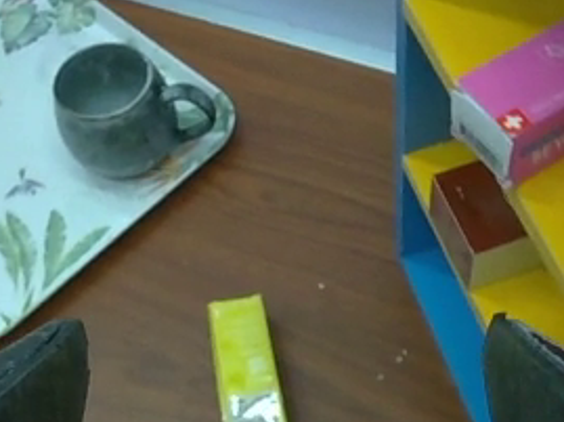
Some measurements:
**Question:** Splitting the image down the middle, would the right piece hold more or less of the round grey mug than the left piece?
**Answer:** less

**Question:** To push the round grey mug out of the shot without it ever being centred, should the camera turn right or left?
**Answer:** right

